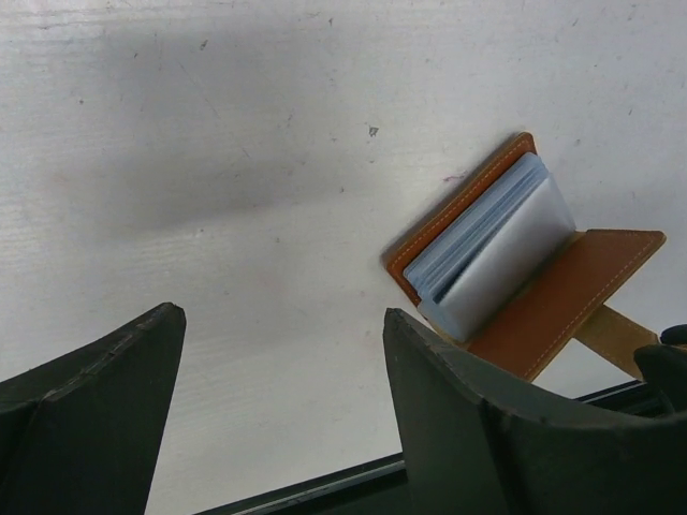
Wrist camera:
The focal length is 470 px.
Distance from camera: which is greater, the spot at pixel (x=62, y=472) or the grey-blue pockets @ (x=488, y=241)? the grey-blue pockets @ (x=488, y=241)
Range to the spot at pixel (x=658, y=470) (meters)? approximately 0.043 meters
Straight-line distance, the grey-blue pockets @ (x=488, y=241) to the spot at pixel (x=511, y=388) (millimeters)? approximately 171 millimeters
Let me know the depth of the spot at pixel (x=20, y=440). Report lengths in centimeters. approximately 6.0 centimeters
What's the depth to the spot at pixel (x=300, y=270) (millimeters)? approximately 238 millimeters
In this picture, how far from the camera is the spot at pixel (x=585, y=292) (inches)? approximately 9.4 inches
